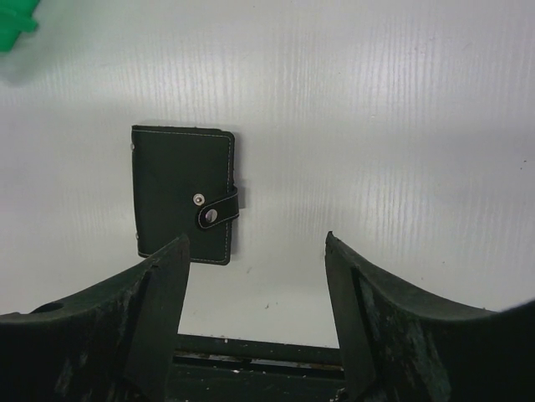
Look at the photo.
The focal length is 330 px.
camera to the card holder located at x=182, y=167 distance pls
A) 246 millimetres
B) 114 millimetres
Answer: A
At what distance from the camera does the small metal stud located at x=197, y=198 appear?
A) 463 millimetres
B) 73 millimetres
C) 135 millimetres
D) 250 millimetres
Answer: D
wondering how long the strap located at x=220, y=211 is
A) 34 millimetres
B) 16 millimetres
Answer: A
